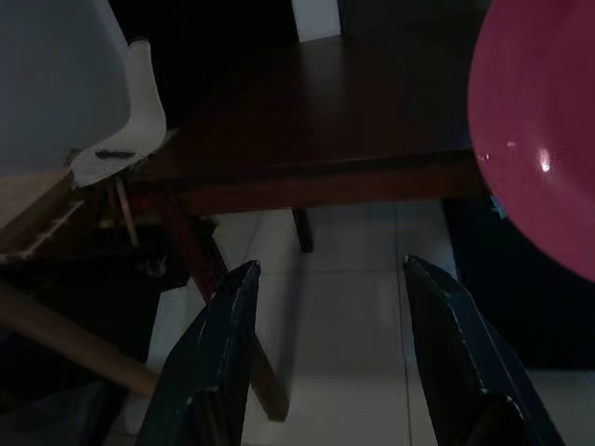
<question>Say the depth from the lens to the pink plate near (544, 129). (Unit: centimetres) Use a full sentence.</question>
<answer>The pink plate near (544, 129) appears at a camera distance of 26.8 centimetres.</answer>
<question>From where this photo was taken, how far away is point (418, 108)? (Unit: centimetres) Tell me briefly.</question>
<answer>Looking through the camera, point (418, 108) is about 48.2 centimetres away.</answer>
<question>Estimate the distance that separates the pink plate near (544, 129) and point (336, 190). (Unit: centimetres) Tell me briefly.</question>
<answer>The pink plate near (544, 129) and point (336, 190) are 22.2 centimetres apart.</answer>
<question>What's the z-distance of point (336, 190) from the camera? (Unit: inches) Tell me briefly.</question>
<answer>The z-distance from the camera to point (336, 190) is 17.5 inches.</answer>
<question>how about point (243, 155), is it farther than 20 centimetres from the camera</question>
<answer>Yes.</answer>
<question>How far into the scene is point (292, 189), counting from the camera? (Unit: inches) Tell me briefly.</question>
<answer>The z-distance from the camera to point (292, 189) is 17.9 inches.</answer>
